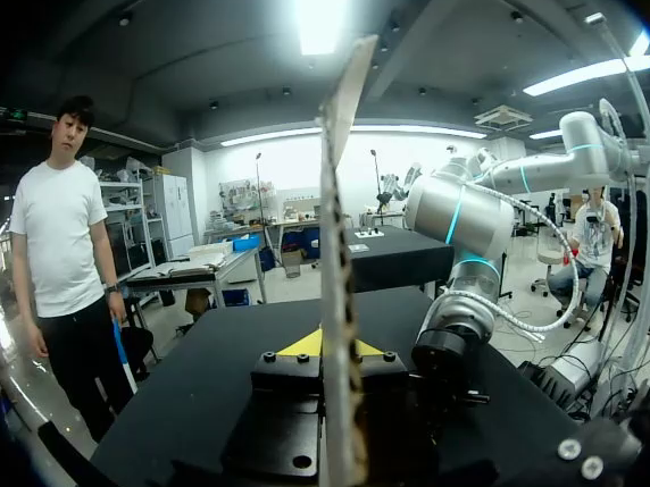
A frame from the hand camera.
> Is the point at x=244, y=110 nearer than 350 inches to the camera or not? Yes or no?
Yes
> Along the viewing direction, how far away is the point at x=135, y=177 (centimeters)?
~247.7 centimeters
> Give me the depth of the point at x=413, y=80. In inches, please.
~138.1 inches
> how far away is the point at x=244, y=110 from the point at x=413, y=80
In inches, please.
~128.3 inches
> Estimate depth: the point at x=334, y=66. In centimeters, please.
~308.6 centimeters
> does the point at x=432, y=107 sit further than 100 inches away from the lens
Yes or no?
Yes
